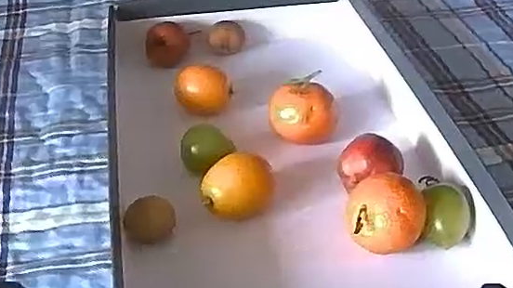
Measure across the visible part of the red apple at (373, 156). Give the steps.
Actual span ≈ 3.3 cm
Edge pixels: (338, 169), (396, 149)
Apparent span = sqrt((396 - 338)^2 + (169 - 149)^2) = 61 px
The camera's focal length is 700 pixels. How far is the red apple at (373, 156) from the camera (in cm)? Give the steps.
Distance = focal length * actual span / apparent span = 700 * 3.3 / 61 = 37.9 cm
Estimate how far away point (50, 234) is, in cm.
35.9
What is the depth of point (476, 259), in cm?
32.1
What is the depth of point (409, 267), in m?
0.323
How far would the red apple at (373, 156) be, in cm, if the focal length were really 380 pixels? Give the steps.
Distance = focal length * actual span / apparent span = 380 * 3.3 / 61 = 20.6 cm
